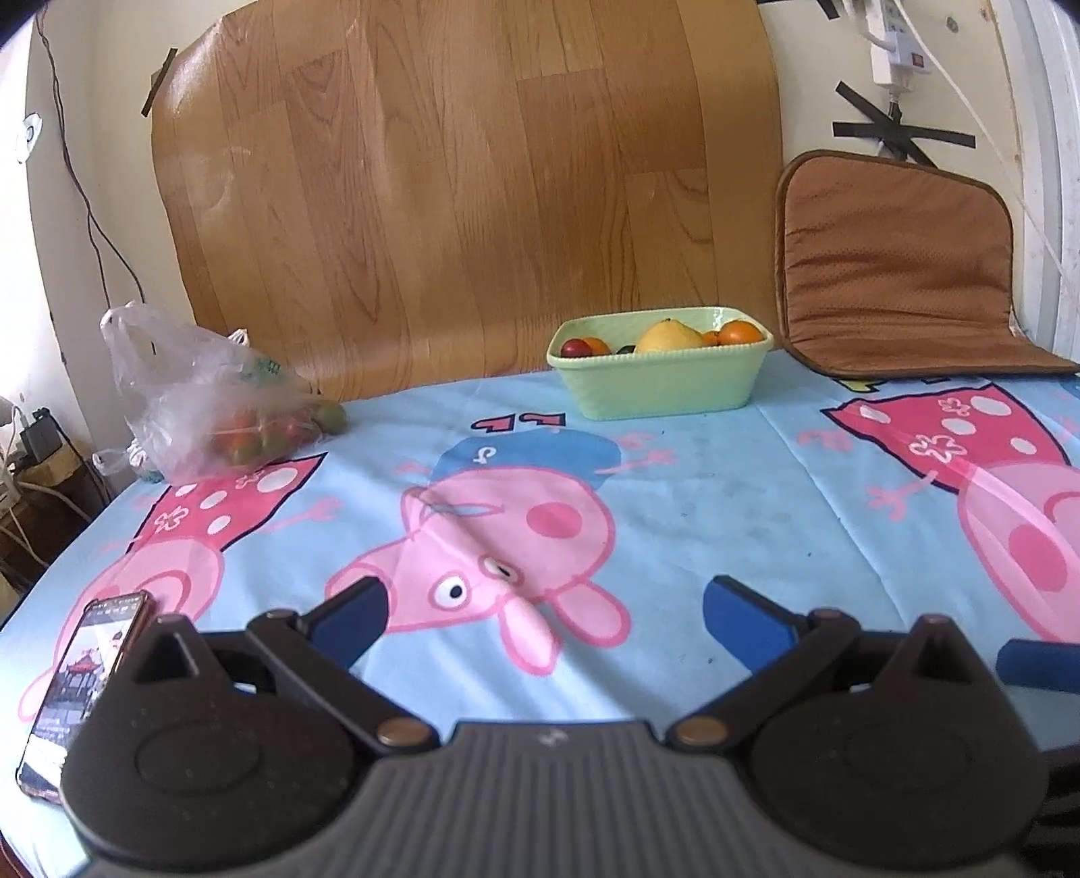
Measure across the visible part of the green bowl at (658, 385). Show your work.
Real size: about 15.1 cm
Edge pixels: (558, 372), (767, 352)
Size in the image = sqrt((767 - 558)^2 + (372 - 352)^2) = 210 px
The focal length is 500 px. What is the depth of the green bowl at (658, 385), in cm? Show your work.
Depth = focal length * real size / size in the image = 500 * 15.1 / 210 = 36.0 cm
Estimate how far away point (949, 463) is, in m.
0.242
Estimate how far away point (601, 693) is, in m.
0.170
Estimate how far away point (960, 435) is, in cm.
26.7
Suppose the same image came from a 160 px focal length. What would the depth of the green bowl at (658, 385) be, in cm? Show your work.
Depth = focal length * real size / size in the image = 160 * 15.1 / 210 = 11.5 cm
